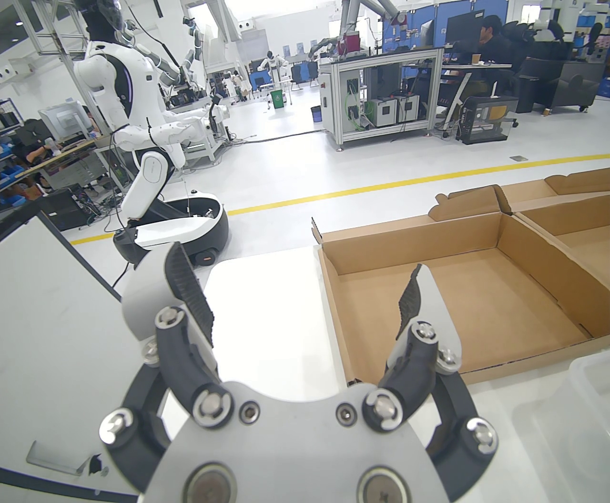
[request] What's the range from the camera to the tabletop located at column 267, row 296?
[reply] 0.41 metres
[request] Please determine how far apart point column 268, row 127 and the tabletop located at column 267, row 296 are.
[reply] 4.41 metres
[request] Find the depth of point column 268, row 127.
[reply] 4.09 metres
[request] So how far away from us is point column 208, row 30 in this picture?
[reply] 4.68 metres
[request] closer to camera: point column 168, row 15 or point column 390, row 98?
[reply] point column 390, row 98
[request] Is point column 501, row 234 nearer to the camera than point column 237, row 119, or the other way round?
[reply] point column 501, row 234
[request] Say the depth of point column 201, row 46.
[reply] 3.37 metres
